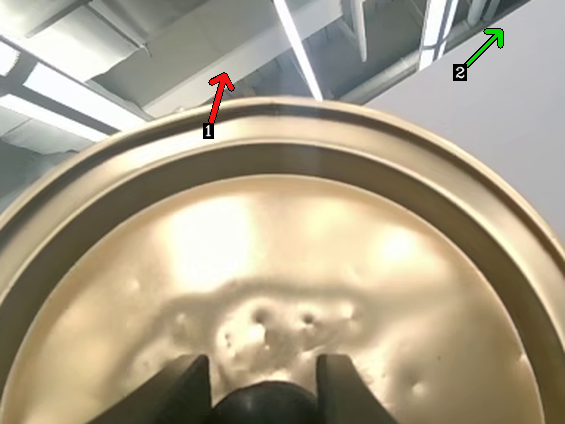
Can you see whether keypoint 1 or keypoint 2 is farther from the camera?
Keypoint 1 is the more distant one.
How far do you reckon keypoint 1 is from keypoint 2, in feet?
roughly 10.6 ft
